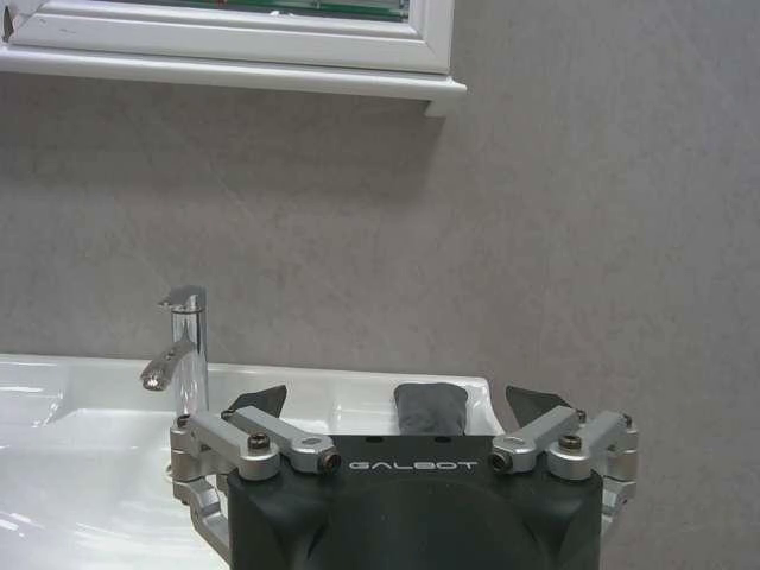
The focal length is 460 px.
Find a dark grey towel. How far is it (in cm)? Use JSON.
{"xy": [431, 409], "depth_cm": 57.4}
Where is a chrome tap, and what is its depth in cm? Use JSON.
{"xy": [191, 394], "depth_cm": 59.1}
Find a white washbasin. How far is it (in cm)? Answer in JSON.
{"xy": [88, 504], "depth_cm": 54.5}
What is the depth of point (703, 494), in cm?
72.2
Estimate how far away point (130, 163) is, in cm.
61.4
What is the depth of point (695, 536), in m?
0.735
